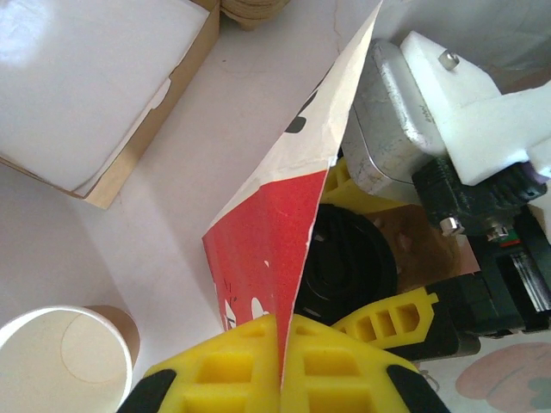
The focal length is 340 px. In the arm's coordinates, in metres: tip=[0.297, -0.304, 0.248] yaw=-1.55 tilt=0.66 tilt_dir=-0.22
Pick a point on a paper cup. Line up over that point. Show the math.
Paper cup: at (60, 361)
Spot straight below the gripper: (237, 290)
Gap right in the image ≈ -0.145 m
Gap up in the image ≈ -0.054 m
Image right, in the arm's axes = (cos(yaw), sin(yaw)) = (cos(-1.55), sin(-1.55)) = (0.021, -1.000)
Image up, in the arm's axes = (-sin(yaw), cos(yaw)) = (1.000, 0.021)
Move = gap right · image right + gap up · image up = -0.145 · (0.021, -1.000) + (-0.054) · (1.000, 0.021) = (-0.057, 0.144) m
New position = tip + move = (0.297, -0.304) + (-0.057, 0.144) = (0.240, -0.160) m
Distance to move = √((-0.057)² + 0.144²) = 0.155 m
Lined up to begin with (within 0.02 m)? 0.155 ≥ 0.02, so no
